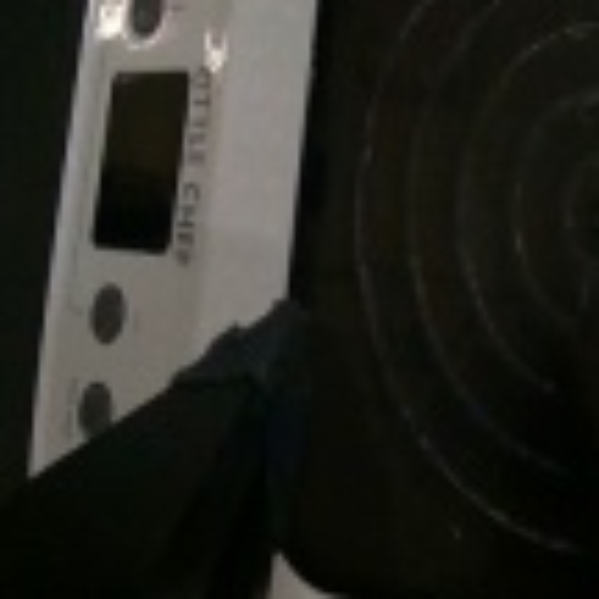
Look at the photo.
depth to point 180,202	18 centimeters.
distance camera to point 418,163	17 centimeters.
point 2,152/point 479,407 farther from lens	Point 2,152.
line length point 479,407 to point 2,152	14 centimeters.
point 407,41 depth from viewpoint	18 centimeters.
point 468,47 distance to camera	17 centimeters.
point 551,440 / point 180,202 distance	8 centimeters.
